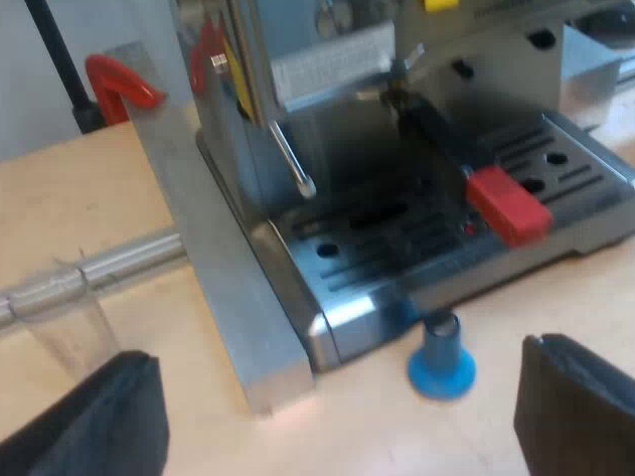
<question>How do the wooden tabletop seen at x=85, y=195 and the thin steam pipe seen at x=294, y=162 compare, which is closer to the camera?</question>
<answer>the thin steam pipe</answer>
<question>depth of the blue tamper seen at x=442, y=359
Answer in inches.</question>
<answer>16.6 in</answer>
<question>Compute the depth of the slotted drip tray seen at x=568, y=176 in camera coordinates. Answer in inches.</question>
<answer>20.1 in</answer>
<question>Distance from the blue tamper seen at x=442, y=359 to the thin steam pipe seen at x=294, y=162? Answer in inches.</question>
<answer>7.5 in</answer>
<question>Out of the round metal rod seen at x=125, y=259 and the red clamp grip seen at x=123, y=82, which is closer in?</question>
<answer>the round metal rod</answer>
<question>Estimate the distance that separates the slotted drip tray seen at x=568, y=176 and the round metal rod seen at x=125, y=259. Answer in inches.</question>
<answer>15.5 in</answer>
<question>Looking at this photo, what's the depth of the flat metal bar seen at x=210, y=267? Answer in inches.</question>
<answer>19.9 in</answer>
